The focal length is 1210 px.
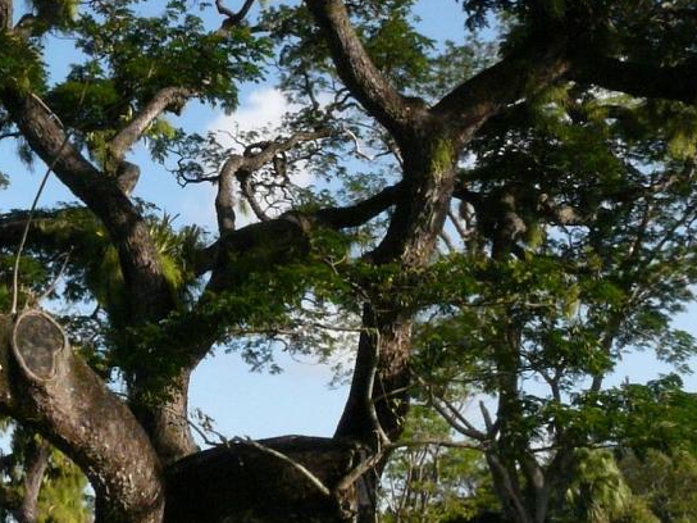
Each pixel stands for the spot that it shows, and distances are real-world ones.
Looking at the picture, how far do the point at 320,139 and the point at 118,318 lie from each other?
12.3 ft

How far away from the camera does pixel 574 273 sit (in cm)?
936

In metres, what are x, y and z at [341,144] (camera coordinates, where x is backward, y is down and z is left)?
(-12.99, -1.25, 0.08)

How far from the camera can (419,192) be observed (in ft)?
27.8

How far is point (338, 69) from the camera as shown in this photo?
9.15 metres

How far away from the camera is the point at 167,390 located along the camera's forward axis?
8.32 meters

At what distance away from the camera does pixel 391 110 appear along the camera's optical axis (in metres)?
8.84

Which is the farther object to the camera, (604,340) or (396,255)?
(604,340)

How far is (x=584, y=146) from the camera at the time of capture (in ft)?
35.7

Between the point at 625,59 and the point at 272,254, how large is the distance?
3626 millimetres

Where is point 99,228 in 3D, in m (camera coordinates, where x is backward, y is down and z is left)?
(-11.23, -0.30, 2.34)

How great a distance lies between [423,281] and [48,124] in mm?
3410

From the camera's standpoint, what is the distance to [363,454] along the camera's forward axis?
25.3 feet

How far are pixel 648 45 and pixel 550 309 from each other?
3270 mm

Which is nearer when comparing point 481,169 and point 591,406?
point 591,406

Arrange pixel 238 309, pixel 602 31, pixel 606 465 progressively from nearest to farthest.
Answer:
pixel 238 309 < pixel 602 31 < pixel 606 465

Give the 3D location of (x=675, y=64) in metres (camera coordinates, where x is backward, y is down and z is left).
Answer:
(-10.23, -1.61, -2.62)

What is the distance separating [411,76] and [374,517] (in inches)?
194

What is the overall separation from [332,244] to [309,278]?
0.51 meters

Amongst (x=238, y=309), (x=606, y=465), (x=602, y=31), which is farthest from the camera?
(x=606, y=465)

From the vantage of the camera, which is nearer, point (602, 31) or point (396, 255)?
point (396, 255)

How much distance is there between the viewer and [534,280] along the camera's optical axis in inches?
306

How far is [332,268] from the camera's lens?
25.1 feet
